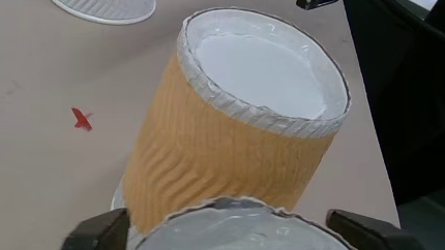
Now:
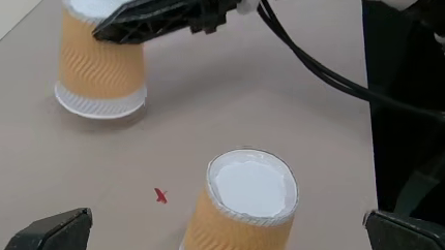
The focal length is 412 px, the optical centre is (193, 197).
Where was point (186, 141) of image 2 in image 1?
[123, 49]
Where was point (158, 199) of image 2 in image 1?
[78, 125]
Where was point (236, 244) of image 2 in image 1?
[236, 175]
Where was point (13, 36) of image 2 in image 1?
out of view
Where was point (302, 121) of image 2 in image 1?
hidden
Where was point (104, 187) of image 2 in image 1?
out of view
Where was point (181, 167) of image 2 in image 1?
[115, 83]
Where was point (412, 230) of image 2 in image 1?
on the gripper
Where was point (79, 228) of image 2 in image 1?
on the gripper
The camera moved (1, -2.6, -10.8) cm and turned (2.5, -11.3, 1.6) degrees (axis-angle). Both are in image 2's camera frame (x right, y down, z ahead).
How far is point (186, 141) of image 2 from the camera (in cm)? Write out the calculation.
In image 1: (123, 49)
Lens distortion: small
Corrected for the turn = (123, 49) rotated by (-2.5, 11.3, -1.6) degrees = (202, 72)
Shift in y = 72 - 141 = -69 px
Pixels from centre = 72 - 197 = -125 px
Depth = (focal length · move down - pixels from centre · move ahead) / shift = (412 · (-2.6) - (-125) · (-10.8)) / (-69) = (-1071.2 - 1350) / (-69) = -2421.2 / (-69) = 35.1 cm
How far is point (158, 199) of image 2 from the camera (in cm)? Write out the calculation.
In image 1: (78, 125)
Lens distortion: small
Corrected for the turn = (78, 125) rotated by (-2.5, 11.3, -1.6) degrees = (161, 148)
Shift in y = 148 - 199 = -51 px
Pixels from centre = 148 - 197 = -49 px
Depth = (focal length · move down - pixels from centre · move ahead) / shift = (412 · (-2.6) - (-49) · (-10.8)) / (-51) = (-1071.2 - 529.2) / (-51) = -1600.4 / (-51) = 31.4 cm
